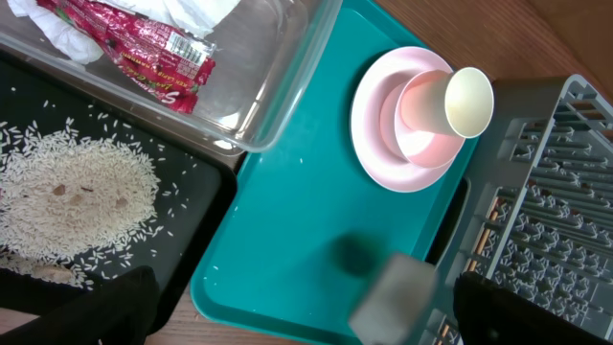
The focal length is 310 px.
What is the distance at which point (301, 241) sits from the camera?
1.280 ft

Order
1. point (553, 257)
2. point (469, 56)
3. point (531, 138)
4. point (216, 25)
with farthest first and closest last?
1. point (553, 257)
2. point (469, 56)
3. point (531, 138)
4. point (216, 25)

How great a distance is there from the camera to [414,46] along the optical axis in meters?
0.386

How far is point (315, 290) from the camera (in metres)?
0.409

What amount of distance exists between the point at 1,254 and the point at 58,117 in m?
0.133

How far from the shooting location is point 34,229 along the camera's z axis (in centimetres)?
28.3

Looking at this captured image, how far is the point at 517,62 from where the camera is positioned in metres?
0.500

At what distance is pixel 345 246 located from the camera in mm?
416

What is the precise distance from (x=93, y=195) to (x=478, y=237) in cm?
45.5

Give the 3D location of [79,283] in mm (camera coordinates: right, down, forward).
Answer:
(-226, 108, 304)

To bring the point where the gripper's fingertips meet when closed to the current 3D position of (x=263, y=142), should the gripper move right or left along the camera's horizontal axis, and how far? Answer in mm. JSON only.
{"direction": "left", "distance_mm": 35}

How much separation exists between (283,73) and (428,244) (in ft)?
1.049

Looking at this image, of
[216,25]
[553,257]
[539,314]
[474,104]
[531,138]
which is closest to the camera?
[539,314]

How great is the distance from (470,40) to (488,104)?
0.521 ft

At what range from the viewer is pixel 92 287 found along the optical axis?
30.9 centimetres

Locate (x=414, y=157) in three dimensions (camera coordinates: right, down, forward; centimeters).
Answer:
(14.5, -2.2, 42.7)

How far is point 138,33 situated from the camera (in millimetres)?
259

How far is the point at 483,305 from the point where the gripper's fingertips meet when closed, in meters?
0.049

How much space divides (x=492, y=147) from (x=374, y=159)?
0.188m

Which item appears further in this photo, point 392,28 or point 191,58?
point 392,28

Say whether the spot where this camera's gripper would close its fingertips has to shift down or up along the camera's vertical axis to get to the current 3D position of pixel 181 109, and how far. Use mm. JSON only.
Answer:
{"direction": "up", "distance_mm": 89}

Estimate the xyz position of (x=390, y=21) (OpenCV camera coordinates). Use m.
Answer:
(0.100, -0.185, 0.377)

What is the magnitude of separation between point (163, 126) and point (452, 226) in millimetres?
397

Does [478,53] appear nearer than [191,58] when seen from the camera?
No

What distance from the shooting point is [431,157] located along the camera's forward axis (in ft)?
1.364

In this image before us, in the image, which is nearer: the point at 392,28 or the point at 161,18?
the point at 161,18

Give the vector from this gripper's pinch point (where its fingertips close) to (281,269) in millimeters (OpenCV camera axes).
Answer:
(-33, 86, 290)
